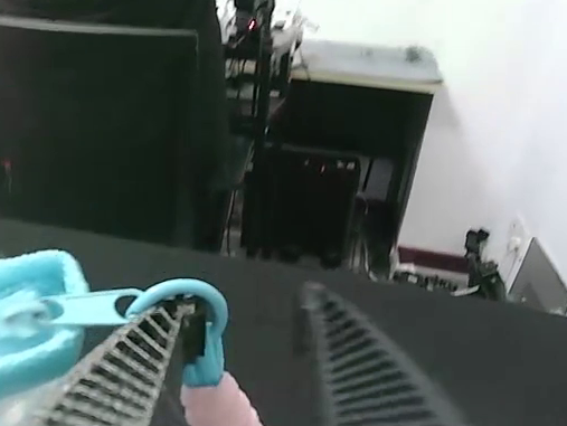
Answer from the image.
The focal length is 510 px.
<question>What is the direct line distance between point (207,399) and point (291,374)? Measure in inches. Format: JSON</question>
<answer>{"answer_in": 8.3}</answer>
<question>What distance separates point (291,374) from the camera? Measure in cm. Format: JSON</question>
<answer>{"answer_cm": 33.0}</answer>
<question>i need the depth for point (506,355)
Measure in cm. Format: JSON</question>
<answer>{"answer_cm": 36.1}</answer>
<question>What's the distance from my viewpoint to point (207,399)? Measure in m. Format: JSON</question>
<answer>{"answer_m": 0.130}</answer>
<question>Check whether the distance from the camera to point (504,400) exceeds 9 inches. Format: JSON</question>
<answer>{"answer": true}</answer>
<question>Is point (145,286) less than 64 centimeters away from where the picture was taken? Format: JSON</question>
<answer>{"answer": true}</answer>
